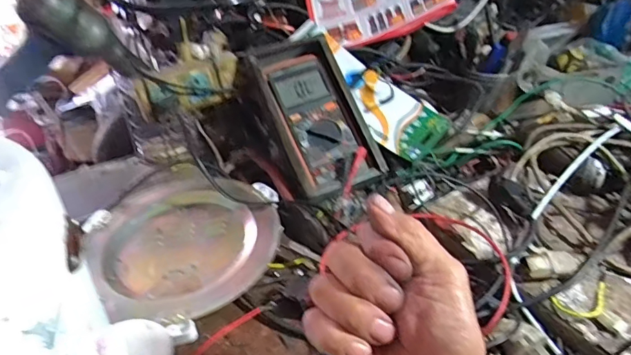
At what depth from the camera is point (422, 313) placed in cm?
24.2

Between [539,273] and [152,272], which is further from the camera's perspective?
[152,272]

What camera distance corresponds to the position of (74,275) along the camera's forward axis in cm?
27.1

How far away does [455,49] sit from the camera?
0.784 metres

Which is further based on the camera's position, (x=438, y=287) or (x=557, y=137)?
(x=557, y=137)

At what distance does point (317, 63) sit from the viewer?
0.593 meters

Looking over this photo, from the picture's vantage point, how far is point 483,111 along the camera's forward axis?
2.182 feet

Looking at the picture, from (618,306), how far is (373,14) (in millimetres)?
513

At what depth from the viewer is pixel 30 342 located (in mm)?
227

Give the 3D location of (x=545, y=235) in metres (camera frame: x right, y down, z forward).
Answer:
(0.244, 0.061, 0.481)

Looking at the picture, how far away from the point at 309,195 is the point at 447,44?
1.442ft

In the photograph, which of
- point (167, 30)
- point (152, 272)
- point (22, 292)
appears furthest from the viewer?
point (167, 30)

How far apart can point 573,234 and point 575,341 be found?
0.422 ft

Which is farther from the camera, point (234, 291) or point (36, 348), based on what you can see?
point (234, 291)

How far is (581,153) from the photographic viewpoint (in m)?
0.534

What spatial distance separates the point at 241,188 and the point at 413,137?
23.6cm

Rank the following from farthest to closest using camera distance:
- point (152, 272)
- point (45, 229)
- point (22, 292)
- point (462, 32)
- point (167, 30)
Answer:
point (462, 32)
point (167, 30)
point (152, 272)
point (45, 229)
point (22, 292)

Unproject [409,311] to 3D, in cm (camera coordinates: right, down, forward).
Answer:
(5.1, 7.3, 24.7)

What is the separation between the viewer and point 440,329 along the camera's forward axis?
0.777 feet

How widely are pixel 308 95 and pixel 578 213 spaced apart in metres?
0.345

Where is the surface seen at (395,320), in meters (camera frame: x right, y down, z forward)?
(0.044, 0.080, 0.252)

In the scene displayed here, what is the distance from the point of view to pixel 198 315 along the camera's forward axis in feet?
1.348

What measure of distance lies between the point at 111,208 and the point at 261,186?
18.0 cm
